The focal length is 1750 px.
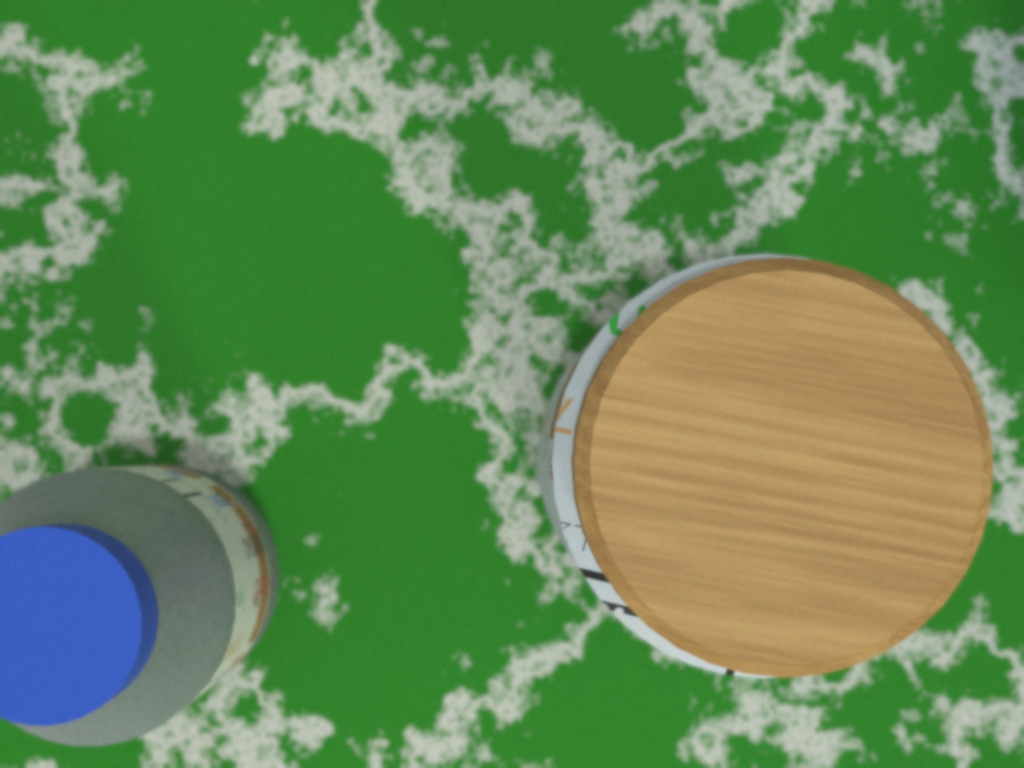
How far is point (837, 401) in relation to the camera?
0.238 metres

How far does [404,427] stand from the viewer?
0.366 m

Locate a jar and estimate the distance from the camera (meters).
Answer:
(769, 466), 0.238 meters

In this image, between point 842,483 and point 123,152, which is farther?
point 123,152

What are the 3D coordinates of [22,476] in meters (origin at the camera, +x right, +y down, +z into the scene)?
(-0.102, 0.019, 0.365)

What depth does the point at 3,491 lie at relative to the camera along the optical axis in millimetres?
365

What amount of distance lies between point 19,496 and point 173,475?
0.124ft

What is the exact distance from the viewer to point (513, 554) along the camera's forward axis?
366 mm

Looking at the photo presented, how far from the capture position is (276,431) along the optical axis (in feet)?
1.201

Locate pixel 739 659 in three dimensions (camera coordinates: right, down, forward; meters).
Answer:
(0.031, 0.037, 0.237)

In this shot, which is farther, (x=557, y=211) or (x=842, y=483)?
(x=557, y=211)

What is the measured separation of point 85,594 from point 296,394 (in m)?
0.107

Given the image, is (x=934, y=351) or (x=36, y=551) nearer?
(x=934, y=351)

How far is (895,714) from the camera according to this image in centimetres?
36.5

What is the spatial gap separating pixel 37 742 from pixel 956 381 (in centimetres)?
21.5

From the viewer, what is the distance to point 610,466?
0.781 ft

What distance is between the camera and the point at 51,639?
0.265 m

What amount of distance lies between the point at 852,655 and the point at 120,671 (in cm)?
10.9
